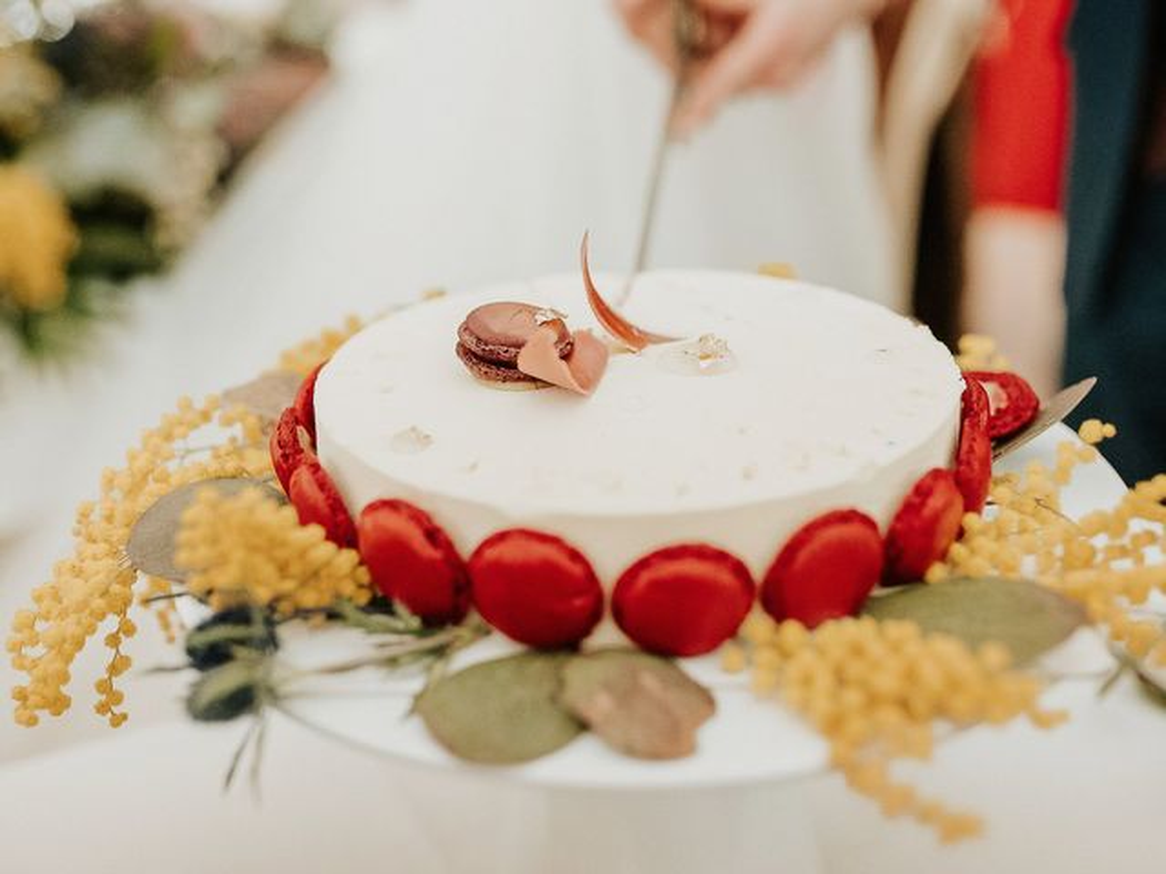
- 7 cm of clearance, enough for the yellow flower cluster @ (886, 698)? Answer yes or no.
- yes
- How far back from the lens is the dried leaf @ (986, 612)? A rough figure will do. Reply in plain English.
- By my estimate, the dried leaf @ (986, 612) is 56 cm from the camera.
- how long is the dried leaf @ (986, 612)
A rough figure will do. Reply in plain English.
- The actual length of the dried leaf @ (986, 612) is close to 7 cm.
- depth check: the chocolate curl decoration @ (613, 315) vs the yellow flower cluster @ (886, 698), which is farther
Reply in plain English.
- Comparing the chocolate curl decoration @ (613, 315) with the yellow flower cluster @ (886, 698), the object at greater depth is the chocolate curl decoration.
